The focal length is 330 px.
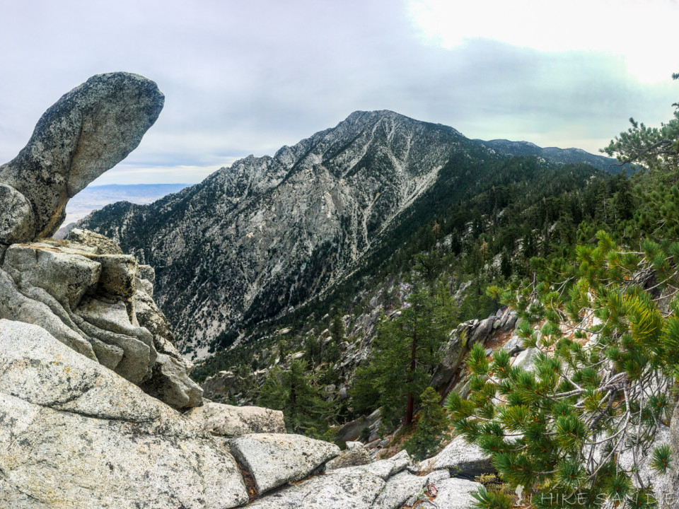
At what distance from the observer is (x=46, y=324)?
8.40 meters

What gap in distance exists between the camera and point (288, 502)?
7119 mm

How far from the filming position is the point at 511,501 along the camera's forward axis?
13.3ft

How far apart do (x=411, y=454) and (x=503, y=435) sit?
14.1m

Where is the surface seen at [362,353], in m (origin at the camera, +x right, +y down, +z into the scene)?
(3.74, 15.80, 51.74)

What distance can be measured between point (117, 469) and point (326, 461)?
490cm

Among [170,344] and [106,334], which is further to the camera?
[170,344]

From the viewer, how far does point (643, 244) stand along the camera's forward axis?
18.2 ft

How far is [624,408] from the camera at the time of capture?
4.60 meters

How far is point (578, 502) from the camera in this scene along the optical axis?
3.99m

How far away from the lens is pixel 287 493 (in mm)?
7496

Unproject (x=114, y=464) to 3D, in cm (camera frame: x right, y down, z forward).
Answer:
(-417, 391, 614)

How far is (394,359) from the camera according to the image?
2286cm

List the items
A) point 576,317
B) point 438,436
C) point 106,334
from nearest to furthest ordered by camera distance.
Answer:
point 576,317 < point 106,334 < point 438,436

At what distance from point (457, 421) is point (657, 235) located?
6.94 m

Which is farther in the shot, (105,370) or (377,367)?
(377,367)

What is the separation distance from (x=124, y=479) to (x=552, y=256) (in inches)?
567

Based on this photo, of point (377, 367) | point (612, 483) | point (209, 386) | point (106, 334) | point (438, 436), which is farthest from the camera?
point (209, 386)

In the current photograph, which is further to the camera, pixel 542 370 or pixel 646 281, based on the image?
pixel 646 281

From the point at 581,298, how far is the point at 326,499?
6.68 meters

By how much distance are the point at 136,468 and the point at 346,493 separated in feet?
14.3

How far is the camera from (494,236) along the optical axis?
73.3 meters

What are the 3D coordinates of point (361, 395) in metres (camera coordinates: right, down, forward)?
(2.22, 13.69, 31.58)
